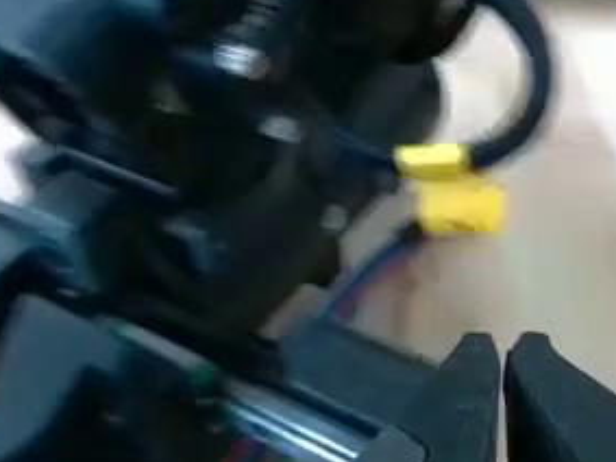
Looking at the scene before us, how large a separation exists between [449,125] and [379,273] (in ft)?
0.34

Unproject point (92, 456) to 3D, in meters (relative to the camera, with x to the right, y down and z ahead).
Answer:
(-0.042, 0.045, 0.150)

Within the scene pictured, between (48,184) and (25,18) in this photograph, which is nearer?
(25,18)

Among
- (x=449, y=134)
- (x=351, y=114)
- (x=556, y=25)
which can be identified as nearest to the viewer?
(x=351, y=114)

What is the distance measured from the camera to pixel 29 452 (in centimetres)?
13.8

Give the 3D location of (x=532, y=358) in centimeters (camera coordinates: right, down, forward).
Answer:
(3.0, 1.7, 9.0)

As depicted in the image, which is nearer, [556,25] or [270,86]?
[270,86]

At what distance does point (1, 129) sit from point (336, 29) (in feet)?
0.59

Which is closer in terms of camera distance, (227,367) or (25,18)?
(25,18)

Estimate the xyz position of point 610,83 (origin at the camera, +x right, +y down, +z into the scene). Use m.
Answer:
(0.153, -0.075, 0.339)

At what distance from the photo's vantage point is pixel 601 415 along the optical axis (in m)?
0.07

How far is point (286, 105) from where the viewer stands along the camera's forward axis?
15.7cm

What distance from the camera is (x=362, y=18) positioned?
0.580ft

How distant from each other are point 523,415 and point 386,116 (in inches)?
5.21

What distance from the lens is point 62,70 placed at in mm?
122

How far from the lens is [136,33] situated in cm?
12.5

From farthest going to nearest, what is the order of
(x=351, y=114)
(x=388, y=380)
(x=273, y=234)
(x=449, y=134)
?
1. (x=449, y=134)
2. (x=351, y=114)
3. (x=273, y=234)
4. (x=388, y=380)

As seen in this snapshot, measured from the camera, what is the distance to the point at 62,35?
0.12 metres

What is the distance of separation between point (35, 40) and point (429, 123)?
0.13 metres

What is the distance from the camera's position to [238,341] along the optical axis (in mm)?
152

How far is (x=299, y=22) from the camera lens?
0.15 m

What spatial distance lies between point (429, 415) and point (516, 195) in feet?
0.69

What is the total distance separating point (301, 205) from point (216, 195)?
0.086 feet
